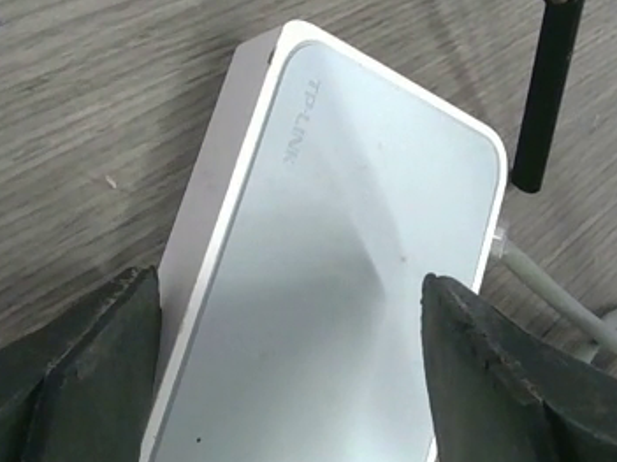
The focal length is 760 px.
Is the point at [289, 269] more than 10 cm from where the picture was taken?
yes
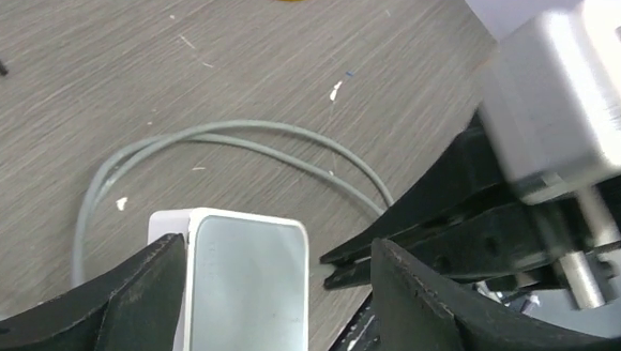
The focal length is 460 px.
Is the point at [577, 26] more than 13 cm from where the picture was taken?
no
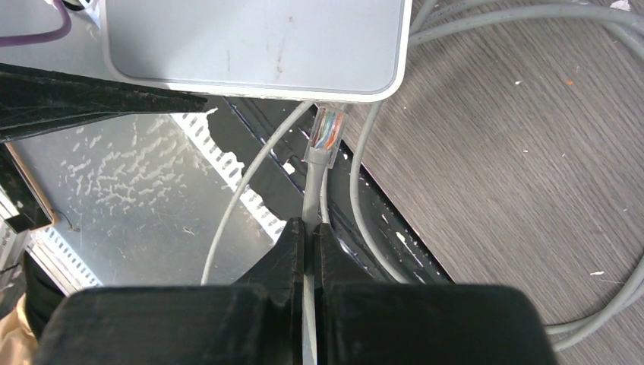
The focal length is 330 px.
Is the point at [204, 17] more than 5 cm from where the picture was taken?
yes
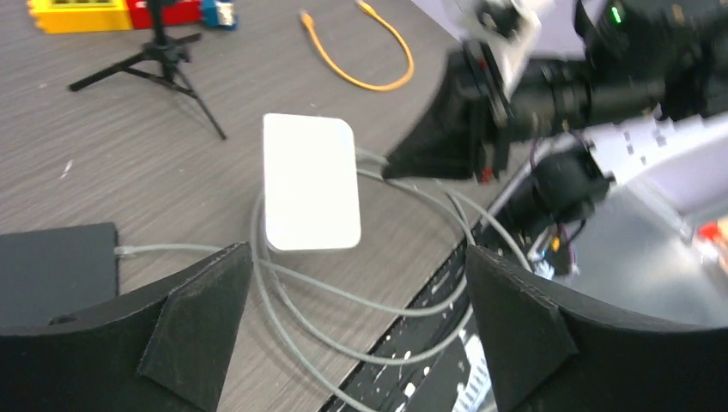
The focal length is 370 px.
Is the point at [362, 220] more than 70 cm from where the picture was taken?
no
